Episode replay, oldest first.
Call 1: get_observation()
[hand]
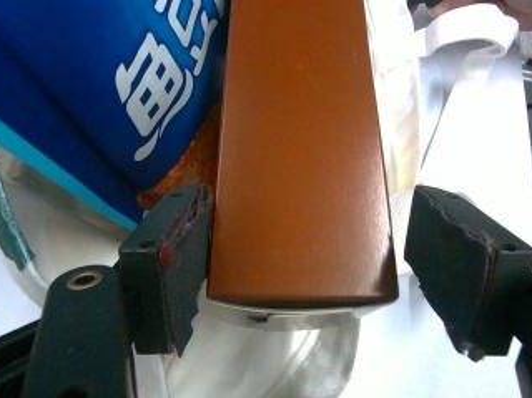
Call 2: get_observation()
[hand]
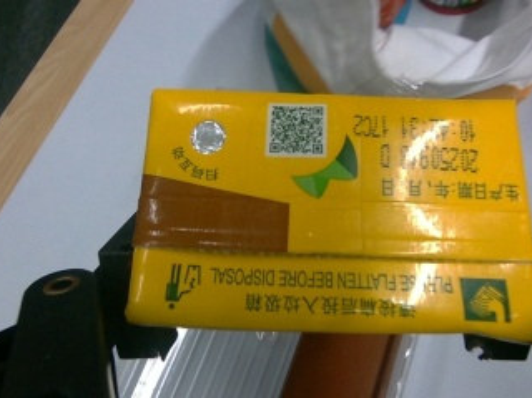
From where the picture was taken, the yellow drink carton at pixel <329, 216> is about 7 cm away.
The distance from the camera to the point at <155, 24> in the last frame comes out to 36 cm.
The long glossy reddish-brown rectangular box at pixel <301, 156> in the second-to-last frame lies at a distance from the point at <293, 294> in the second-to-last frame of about 4 cm.
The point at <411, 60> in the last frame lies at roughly 21 cm from the camera.
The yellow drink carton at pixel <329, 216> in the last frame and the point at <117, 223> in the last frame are 26 cm apart.
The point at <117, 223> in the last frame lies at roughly 30 cm from the camera.
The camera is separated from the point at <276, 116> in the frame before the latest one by 12 cm.
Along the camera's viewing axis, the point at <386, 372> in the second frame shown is 18 cm out.
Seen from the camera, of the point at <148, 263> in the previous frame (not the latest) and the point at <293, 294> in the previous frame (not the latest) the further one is the point at <293, 294> in the previous frame (not the latest).
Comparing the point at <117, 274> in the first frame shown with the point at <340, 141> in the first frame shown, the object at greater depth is the point at <340, 141> in the first frame shown.
